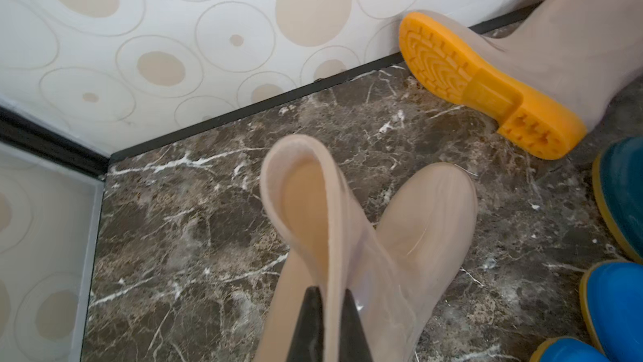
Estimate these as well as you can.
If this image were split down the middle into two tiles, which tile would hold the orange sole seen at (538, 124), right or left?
Right

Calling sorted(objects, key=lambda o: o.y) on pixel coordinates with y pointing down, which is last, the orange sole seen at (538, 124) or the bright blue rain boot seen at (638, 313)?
The bright blue rain boot

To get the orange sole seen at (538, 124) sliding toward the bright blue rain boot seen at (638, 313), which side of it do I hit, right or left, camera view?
Left

